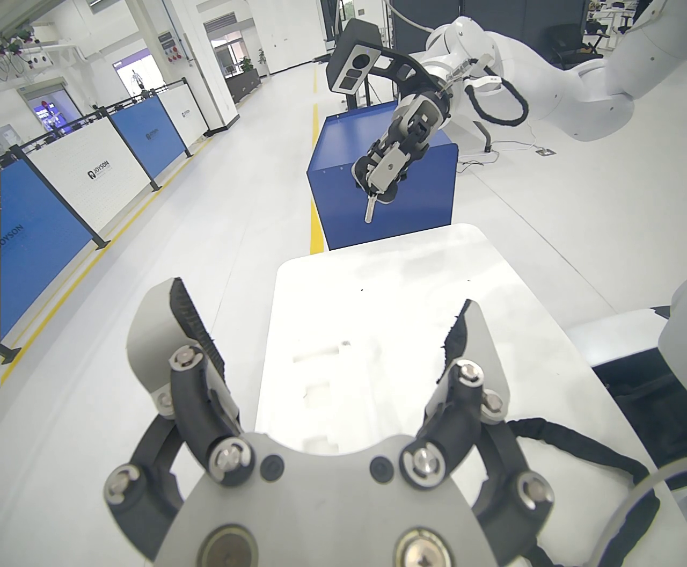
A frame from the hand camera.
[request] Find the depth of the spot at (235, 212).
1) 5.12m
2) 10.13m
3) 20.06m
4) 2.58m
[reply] 4) 2.58m
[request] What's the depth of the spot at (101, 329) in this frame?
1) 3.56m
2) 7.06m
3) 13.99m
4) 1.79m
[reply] 4) 1.79m
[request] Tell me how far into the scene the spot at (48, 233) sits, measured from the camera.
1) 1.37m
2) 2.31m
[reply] 2) 2.31m
